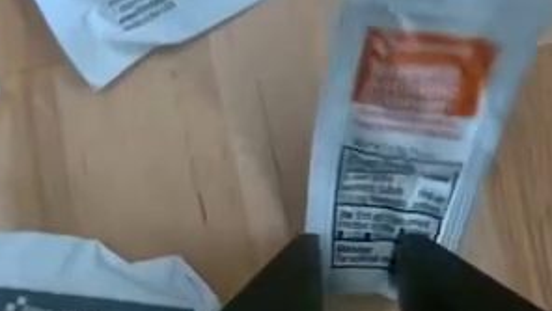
Question: The orange-labelled sachet at 420,135 and the spot at pixel 351,213: distance?
Answer: 0.7 inches

Question: Could you estimate how far the orange-labelled sachet at 420,135 is from the camera?
Answer: 4.0 inches

Question: the depth at the spot at pixel 94,192?
Answer: 4.4 inches

Question: The spot at pixel 351,213 — depth?
Answer: 4.1 inches

Question: please estimate depth for the spot at pixel 75,53
Answer: 4.3 inches

